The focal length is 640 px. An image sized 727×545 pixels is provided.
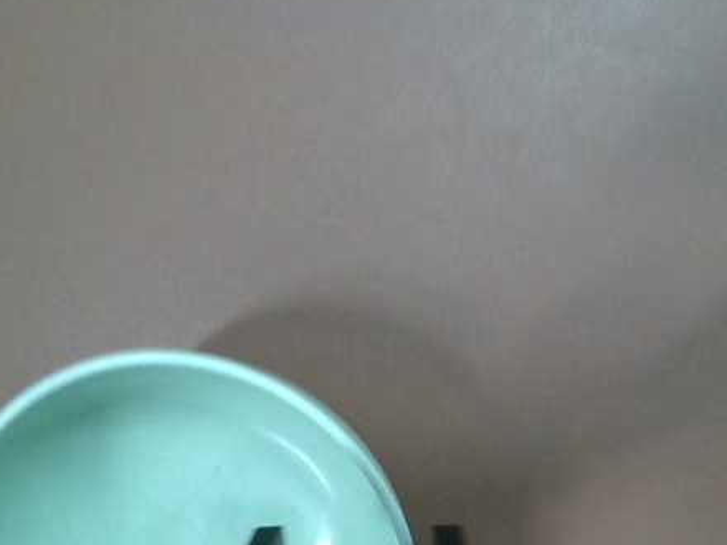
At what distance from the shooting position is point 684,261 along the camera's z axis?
7.78 inches

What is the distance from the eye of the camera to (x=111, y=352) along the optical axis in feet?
0.75

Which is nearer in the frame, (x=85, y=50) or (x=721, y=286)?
(x=721, y=286)

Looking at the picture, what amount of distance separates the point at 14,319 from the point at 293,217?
0.11 metres

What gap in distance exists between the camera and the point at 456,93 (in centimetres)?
21.0

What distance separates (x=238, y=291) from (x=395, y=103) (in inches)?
3.22

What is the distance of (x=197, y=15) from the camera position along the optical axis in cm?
22.5

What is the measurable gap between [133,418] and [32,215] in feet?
0.29

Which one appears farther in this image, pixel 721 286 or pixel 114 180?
pixel 114 180

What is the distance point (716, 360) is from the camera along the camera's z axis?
19.5 cm

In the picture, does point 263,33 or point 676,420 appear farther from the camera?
point 263,33

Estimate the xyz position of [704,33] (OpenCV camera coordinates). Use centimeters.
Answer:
(10.6, -7.4, 19.8)

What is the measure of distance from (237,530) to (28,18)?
189 mm

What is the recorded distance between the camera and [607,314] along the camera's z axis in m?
0.20

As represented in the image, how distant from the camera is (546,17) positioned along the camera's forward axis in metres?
0.21

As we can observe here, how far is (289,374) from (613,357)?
4.22 inches

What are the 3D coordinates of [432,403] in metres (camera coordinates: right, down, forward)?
(0.023, 0.044, 0.210)

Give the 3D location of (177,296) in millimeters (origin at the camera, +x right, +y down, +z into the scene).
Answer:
(-64, 9, 224)

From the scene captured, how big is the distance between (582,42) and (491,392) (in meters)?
0.12

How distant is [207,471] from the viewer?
200mm

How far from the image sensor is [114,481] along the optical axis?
0.20 m
